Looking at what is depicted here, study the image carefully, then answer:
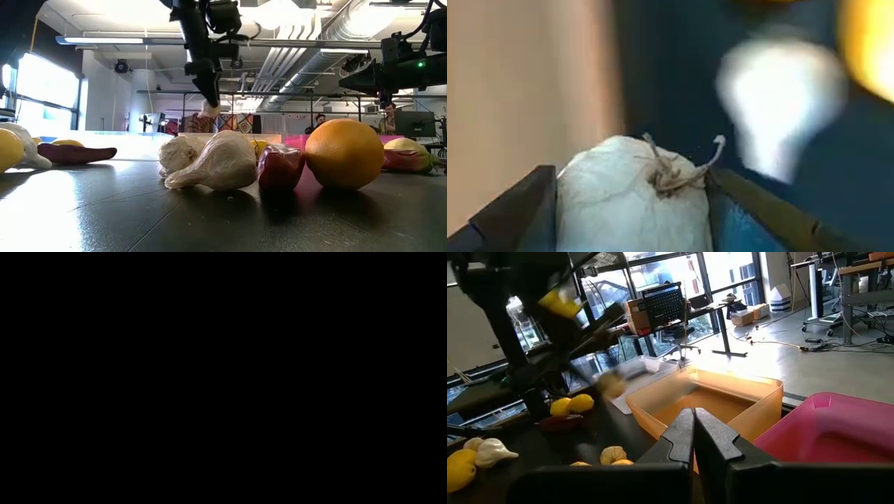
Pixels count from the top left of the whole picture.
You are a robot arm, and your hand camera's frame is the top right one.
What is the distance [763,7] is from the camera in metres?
0.220

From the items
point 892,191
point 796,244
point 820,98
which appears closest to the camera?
point 796,244

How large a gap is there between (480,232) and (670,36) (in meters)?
0.174

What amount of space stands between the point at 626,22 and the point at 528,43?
5.6cm

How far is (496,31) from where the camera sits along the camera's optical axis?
0.239m

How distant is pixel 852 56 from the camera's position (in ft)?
0.699

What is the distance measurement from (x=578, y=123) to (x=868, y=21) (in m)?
0.142

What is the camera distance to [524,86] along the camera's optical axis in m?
0.241

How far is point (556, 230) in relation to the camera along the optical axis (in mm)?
100

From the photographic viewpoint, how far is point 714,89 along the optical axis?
0.229 m

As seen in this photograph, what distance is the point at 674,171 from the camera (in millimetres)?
107

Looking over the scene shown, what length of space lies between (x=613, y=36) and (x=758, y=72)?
78 mm

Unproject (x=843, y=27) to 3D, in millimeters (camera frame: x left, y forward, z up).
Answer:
(-76, 217, 45)

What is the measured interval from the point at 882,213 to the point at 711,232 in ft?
0.501

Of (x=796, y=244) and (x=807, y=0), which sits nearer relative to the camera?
(x=796, y=244)

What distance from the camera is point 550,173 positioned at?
0.099 meters

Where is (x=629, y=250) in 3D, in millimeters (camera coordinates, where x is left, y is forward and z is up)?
(9, 94, -26)

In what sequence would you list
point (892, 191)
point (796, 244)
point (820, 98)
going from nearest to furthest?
point (796, 244) < point (820, 98) < point (892, 191)

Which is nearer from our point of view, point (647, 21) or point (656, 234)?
point (656, 234)

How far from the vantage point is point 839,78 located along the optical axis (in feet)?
0.721

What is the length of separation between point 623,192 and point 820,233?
41mm

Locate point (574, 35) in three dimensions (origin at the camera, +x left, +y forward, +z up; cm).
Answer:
(5.1, 23.4, 4.8)

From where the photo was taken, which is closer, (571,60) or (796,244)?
(796,244)
